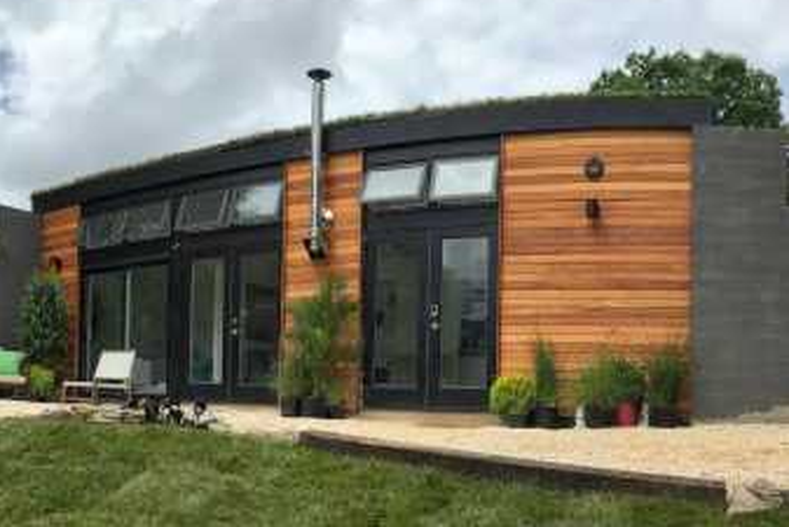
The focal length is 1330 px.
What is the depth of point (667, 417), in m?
11.516
